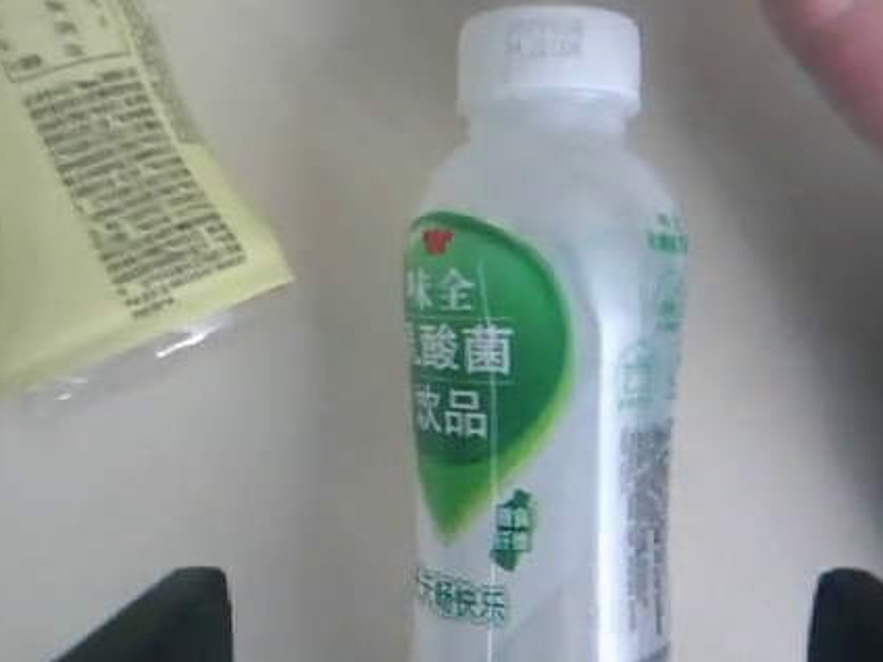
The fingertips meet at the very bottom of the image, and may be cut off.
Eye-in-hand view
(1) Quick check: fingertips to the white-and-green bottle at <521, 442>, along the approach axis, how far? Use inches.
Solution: 3 inches
